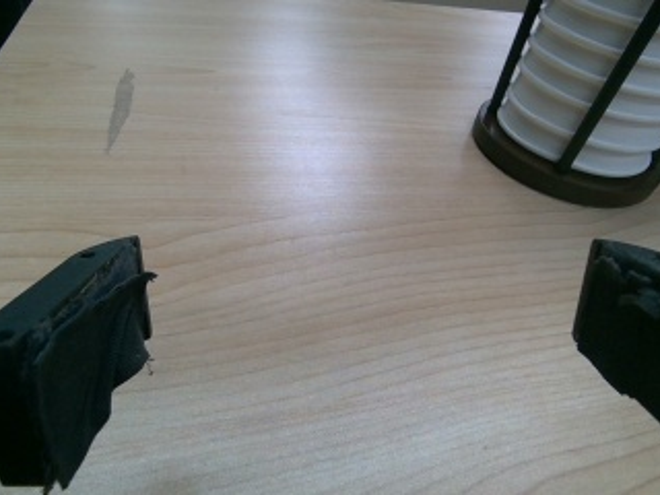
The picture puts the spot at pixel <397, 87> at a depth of 317 mm.
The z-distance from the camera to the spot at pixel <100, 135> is 221 mm.
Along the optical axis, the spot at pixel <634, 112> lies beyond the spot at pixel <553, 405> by 64 mm.
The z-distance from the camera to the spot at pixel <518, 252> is 205 mm.
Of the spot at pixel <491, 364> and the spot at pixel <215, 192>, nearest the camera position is the spot at pixel <491, 364>.
